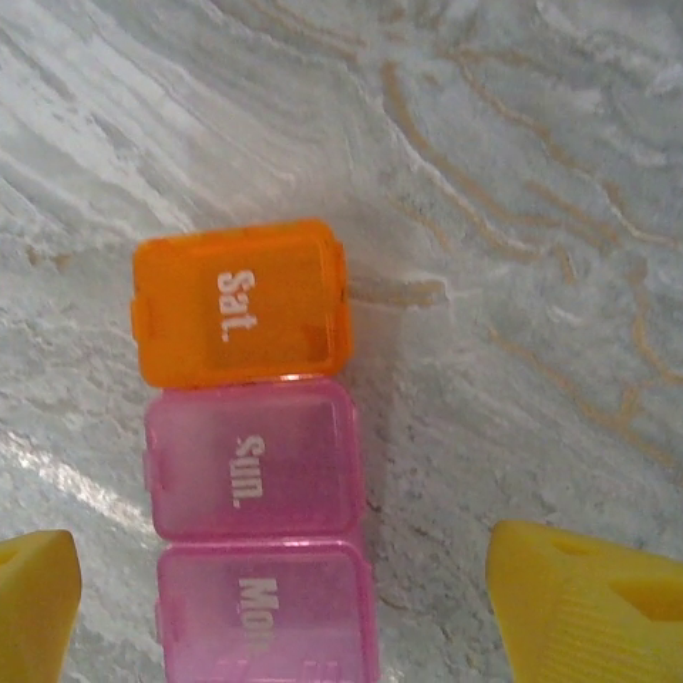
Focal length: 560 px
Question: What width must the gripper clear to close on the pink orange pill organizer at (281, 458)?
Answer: ~1.0 in.

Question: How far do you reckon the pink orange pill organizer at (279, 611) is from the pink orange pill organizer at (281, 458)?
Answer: ~1.0 in.

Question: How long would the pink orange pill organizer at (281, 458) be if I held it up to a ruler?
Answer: ~1.5 in.

